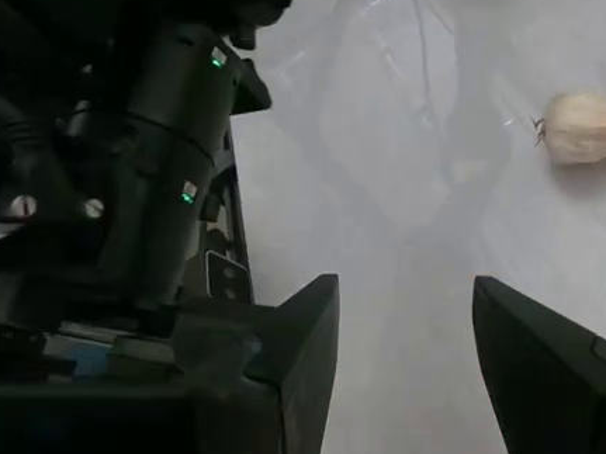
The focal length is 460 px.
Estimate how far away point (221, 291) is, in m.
0.307
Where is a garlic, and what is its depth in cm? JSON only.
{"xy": [587, 130], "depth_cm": 24.2}
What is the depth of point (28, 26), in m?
0.141
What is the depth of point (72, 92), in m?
0.156
